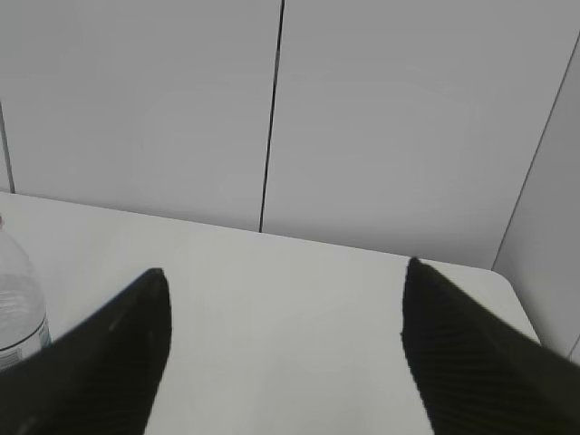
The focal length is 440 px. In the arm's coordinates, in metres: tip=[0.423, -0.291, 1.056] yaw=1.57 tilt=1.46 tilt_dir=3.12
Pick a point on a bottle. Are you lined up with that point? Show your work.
Bottle: at (18, 309)
Spot straight below the gripper: below the image
Gap right in the image ≈ -0.164 m
Gap up in the image ≈ 0.151 m
Image right, in the arm's axes = (cos(yaw), sin(yaw)) = (cos(1.57), sin(1.57)) = (0.001, 1.000)
Image up, in the arm's axes = (-sin(yaw), cos(yaw)) = (-1.000, 0.001)
Move = gap right * image right + gap up * image up = -0.164 * (0.001, 1.000) + 0.151 * (-1.000, 0.001) = (-0.151, -0.164) m
Goal = tip + move = (0.423, -0.291) + (-0.151, -0.164) = (0.272, -0.455) m
Length of the move = sqrt((-0.151)^2 + (-0.164)^2) = 0.223 m
Lined up (within 0.02 m)? 0.223 >= 0.02, so no
